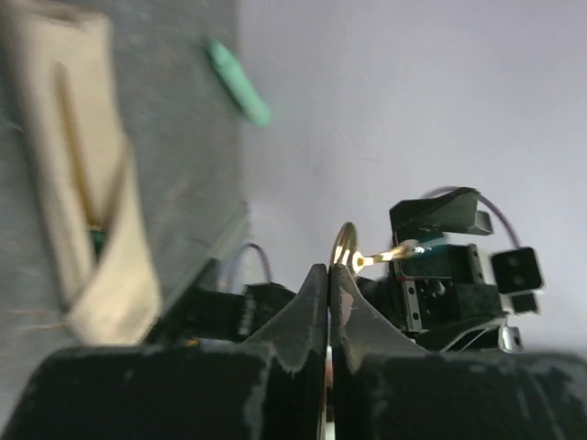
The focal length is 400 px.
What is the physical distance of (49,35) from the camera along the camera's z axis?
22.9cm

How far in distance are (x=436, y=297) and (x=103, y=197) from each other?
0.269 metres

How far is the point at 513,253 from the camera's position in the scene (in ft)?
1.156

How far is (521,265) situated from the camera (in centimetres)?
34.3

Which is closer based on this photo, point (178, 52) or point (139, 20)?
point (139, 20)

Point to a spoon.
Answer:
(344,246)

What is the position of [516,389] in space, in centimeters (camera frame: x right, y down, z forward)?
(1.8, 1.3, 2.9)

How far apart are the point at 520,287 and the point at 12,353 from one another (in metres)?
0.385

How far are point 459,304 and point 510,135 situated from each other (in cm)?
50.0

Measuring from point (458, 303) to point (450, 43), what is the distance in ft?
1.667

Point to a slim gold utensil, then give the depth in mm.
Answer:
(77, 174), 281 mm

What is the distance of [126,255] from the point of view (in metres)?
0.336

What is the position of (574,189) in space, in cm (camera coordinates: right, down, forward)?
(52.1, -5.7, 68.1)

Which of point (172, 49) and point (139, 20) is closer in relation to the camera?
point (139, 20)

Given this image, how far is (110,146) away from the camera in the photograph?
0.315 meters

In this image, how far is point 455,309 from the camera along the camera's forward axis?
29.8 cm

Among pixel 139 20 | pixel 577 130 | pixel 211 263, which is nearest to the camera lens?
pixel 139 20

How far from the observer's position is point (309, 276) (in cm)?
12.7

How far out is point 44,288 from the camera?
0.950ft
